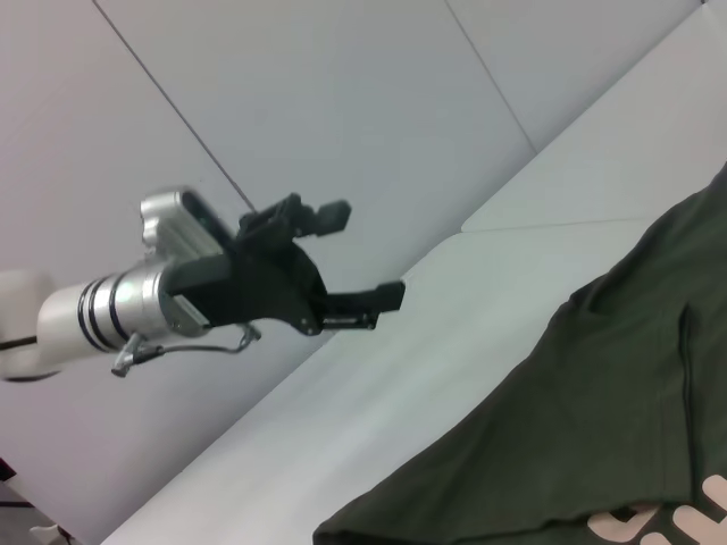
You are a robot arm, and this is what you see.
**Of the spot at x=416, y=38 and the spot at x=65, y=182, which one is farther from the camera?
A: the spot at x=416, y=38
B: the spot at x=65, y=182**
A

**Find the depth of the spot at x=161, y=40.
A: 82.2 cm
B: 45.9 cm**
A

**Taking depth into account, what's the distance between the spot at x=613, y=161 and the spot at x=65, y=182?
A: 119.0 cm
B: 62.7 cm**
B

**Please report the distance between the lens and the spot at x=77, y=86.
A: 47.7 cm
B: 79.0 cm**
B

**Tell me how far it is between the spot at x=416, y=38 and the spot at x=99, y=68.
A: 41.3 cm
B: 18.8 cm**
A

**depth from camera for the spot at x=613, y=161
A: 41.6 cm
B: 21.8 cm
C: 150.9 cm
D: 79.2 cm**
D

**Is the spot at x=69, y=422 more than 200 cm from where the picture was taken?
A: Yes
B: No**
B

